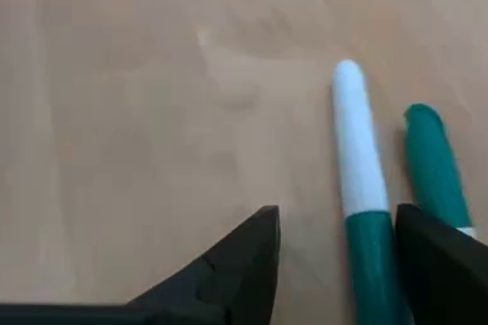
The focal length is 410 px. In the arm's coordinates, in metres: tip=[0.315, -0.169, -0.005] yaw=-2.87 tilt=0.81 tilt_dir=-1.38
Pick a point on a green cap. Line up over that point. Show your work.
Green cap: at (377, 281)
Spot straight below the gripper: (330, 226)
Error right in the picture ≈ 0.009 m
Error up in the picture ≈ -0.016 m
Picture right, in the arm's axes = (cos(yaw), sin(yaw)) = (cos(-2.87), sin(-2.87)) = (-0.963, -0.268)
Picture up, in the arm's axes = (-sin(yaw), cos(yaw)) = (0.268, -0.963)
Move = error right · picture right + error up · picture up = 0.009 · (-0.963, -0.268) + (-0.016) · (0.268, -0.963) = (-0.013, 0.013) m
Target = tip + move = (0.315, -0.169) + (-0.013, 0.013) = (0.302, -0.156) m
Distance to move = √((-0.013)² + 0.013²) = 0.018 m
Lined up before moving (within 0.02 m)? 0.018 < 0.02, so yes
